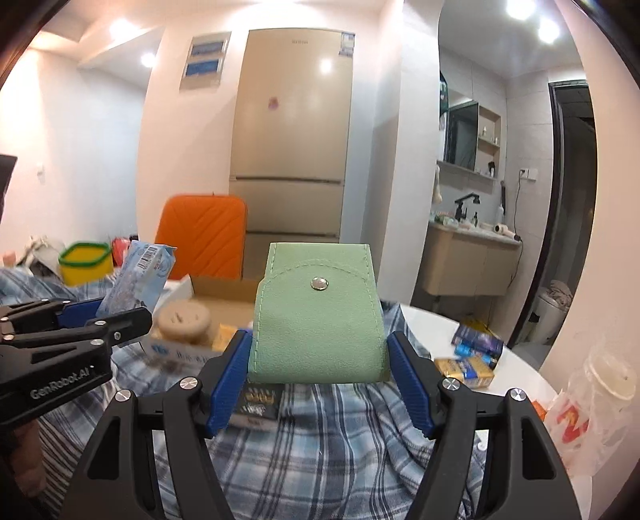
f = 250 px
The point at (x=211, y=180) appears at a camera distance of 143.6 centimeters.
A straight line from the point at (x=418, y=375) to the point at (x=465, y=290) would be 157.0 centimeters long.
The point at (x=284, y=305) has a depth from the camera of 13.1 centimeters.
